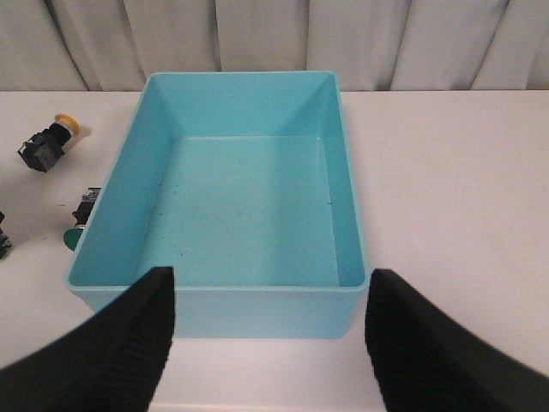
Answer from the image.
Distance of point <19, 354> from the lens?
39.5 centimetres.
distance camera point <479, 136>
59.3 centimetres.
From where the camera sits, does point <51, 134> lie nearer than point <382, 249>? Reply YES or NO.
NO.
